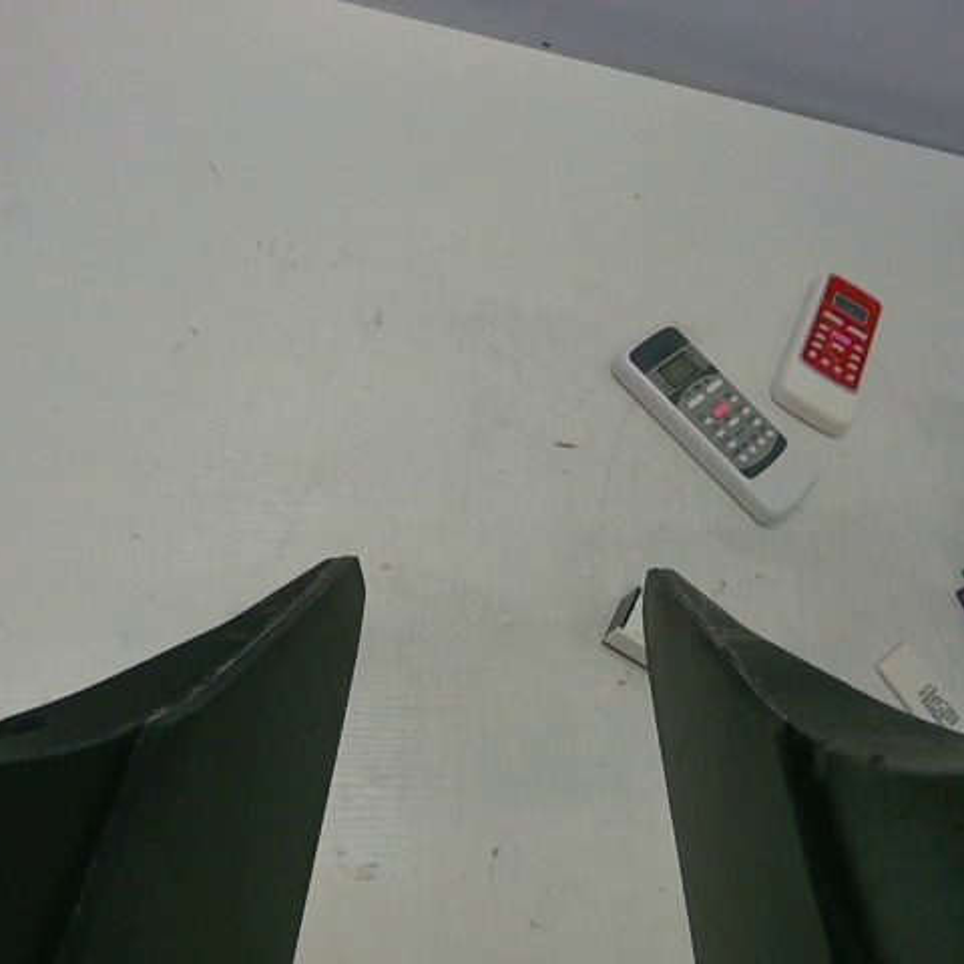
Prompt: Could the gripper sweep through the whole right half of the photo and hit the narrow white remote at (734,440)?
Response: Yes

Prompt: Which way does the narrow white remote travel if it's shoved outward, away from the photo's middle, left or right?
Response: Right

